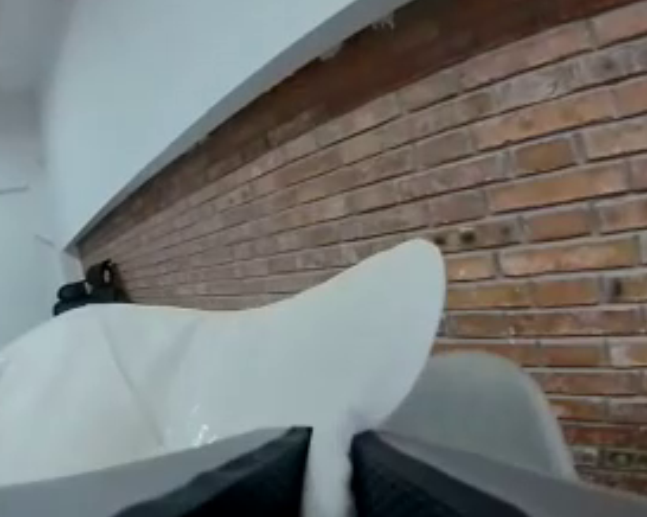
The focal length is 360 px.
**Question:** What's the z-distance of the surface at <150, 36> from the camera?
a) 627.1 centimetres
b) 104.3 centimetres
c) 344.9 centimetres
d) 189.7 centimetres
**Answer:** b

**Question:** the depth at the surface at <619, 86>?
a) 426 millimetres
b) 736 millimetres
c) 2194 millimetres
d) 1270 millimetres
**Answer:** a

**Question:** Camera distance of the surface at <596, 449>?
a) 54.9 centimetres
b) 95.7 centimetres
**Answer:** a

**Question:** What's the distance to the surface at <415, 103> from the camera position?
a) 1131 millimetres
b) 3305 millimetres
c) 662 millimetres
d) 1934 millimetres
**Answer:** c

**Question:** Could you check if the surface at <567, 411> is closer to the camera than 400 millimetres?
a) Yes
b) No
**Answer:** b

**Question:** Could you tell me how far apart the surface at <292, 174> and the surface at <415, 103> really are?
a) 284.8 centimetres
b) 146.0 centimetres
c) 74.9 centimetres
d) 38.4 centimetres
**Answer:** d

